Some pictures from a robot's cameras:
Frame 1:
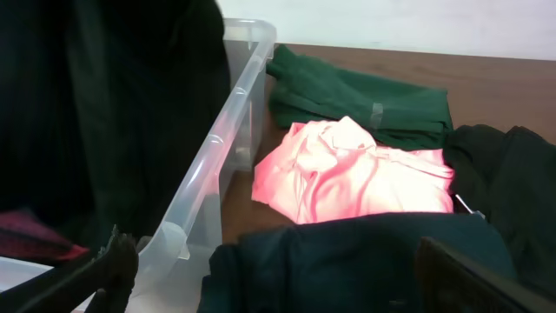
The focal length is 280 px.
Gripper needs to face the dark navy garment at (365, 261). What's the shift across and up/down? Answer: right 0.059 m and down 0.069 m
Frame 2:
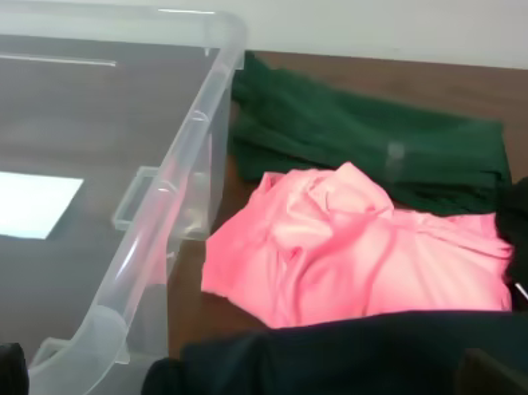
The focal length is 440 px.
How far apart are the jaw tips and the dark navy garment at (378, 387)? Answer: 0.116 m
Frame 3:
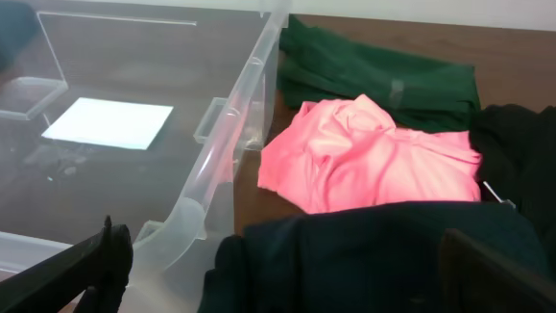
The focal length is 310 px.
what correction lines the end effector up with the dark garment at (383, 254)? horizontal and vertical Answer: right 0.061 m and down 0.073 m
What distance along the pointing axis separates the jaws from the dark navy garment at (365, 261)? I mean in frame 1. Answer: 0.067 m
